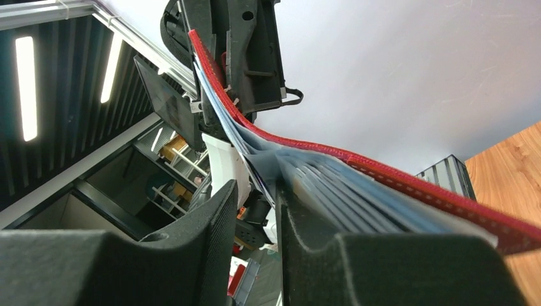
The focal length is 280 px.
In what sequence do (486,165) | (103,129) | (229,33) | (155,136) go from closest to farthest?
(229,33) < (486,165) < (103,129) < (155,136)

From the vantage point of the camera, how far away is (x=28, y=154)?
113.98 inches

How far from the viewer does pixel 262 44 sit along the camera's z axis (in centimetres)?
20.2

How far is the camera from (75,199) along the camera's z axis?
145.83 inches

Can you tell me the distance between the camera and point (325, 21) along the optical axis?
551mm

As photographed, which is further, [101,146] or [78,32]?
[101,146]

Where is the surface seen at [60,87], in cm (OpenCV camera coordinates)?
(-205.6, -63.3, 269.8)

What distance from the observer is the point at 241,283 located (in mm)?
3344

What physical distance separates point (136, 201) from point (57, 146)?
1.42 meters

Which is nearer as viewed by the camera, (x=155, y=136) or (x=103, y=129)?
(x=103, y=129)

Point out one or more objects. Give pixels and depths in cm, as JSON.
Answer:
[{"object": "red stitched cover", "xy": [408, 185], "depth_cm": 10.0}]

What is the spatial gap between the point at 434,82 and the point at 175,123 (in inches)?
25.38

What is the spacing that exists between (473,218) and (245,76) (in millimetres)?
138

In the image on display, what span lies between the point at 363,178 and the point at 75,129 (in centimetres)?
399.0

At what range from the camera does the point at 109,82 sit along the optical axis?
324.0cm

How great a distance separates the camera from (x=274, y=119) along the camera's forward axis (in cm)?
72.5

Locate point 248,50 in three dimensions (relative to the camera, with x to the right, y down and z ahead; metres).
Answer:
(-0.014, -0.074, 0.201)

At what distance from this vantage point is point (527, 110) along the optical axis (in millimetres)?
506
